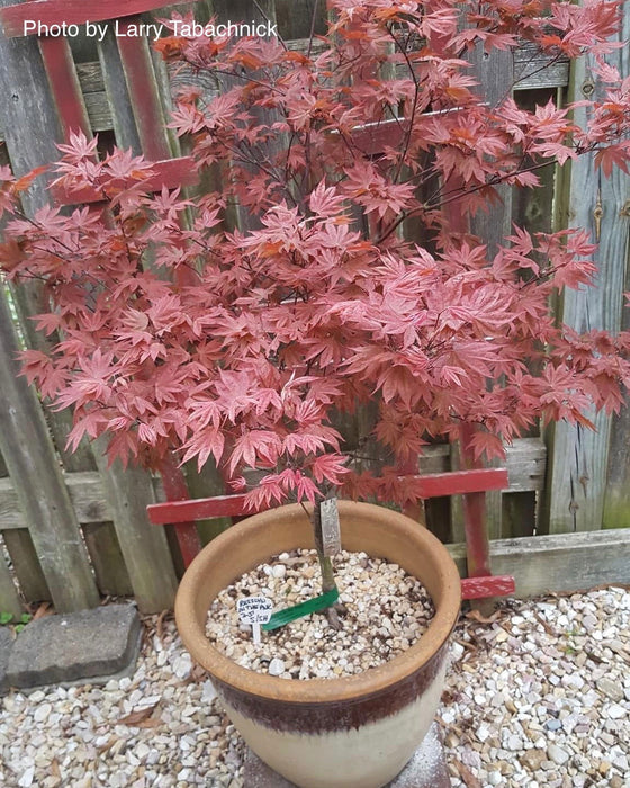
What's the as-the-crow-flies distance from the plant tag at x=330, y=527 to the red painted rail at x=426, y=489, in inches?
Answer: About 12.6 inches, straight-line.
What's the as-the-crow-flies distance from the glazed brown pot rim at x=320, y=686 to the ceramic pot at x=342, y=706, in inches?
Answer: About 1.8 inches, straight-line.
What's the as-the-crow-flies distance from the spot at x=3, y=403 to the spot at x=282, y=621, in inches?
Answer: About 25.3 inches, straight-line.
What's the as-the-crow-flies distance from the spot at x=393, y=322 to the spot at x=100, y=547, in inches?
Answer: About 39.2 inches, straight-line.
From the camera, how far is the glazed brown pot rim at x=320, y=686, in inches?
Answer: I'd say 45.8 inches.
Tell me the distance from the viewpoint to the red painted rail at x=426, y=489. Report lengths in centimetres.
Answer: That's 156.7 centimetres.
